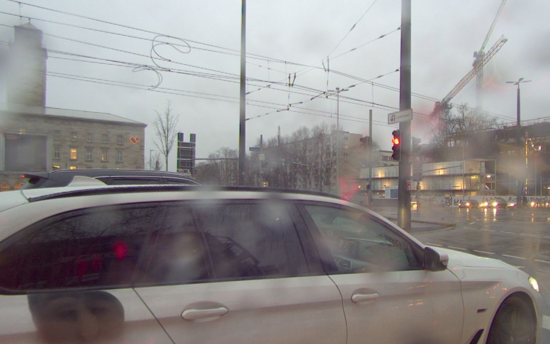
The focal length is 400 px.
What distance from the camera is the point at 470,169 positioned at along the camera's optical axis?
72.3m

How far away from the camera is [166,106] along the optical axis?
22.2m

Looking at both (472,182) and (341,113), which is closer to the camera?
(341,113)

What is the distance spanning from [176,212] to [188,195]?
106mm

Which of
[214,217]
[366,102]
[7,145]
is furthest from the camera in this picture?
[7,145]

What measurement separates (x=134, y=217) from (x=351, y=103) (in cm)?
1386

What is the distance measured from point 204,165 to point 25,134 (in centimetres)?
5386

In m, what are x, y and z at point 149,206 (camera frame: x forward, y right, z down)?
(2.02, -0.64, 0.17)

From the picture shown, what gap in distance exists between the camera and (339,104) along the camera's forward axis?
15.2 m

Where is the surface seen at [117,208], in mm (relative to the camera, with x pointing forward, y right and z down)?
(1955, -773, 171)

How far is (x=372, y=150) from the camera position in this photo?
15287 mm

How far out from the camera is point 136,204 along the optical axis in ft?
6.60

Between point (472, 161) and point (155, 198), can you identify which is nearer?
point (155, 198)

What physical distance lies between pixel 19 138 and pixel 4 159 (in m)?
2.76

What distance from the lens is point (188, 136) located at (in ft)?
141

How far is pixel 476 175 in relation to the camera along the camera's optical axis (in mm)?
76038

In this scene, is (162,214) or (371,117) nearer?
(162,214)

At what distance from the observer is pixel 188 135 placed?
42.9m

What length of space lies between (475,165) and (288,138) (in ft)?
196

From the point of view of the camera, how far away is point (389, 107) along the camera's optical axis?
15.0 metres

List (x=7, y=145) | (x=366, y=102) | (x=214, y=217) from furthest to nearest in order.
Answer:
1. (x=7, y=145)
2. (x=366, y=102)
3. (x=214, y=217)

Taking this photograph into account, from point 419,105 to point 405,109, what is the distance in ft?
1.57

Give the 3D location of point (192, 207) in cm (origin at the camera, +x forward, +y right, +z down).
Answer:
(212, -44, 18)
